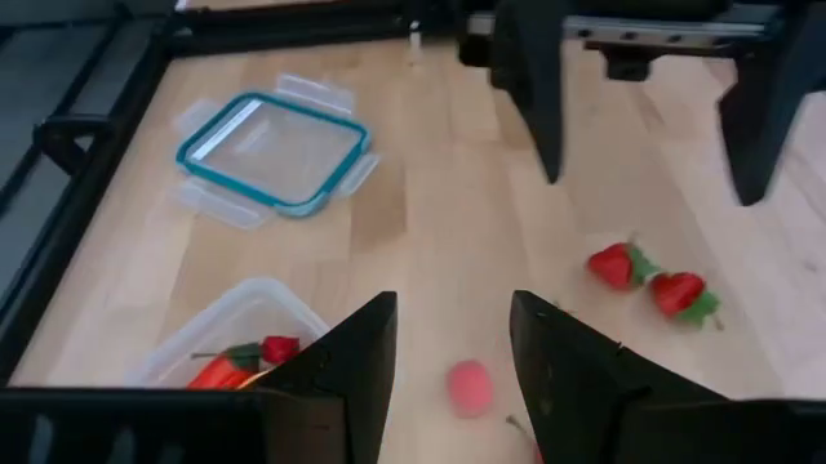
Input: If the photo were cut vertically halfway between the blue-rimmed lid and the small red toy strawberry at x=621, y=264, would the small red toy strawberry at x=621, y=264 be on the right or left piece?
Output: Right.
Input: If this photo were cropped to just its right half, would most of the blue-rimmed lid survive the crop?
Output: No.
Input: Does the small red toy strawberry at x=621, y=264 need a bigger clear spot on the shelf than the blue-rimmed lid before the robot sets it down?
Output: No.
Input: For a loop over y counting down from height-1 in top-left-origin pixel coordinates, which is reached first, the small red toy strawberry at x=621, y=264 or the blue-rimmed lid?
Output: The small red toy strawberry.
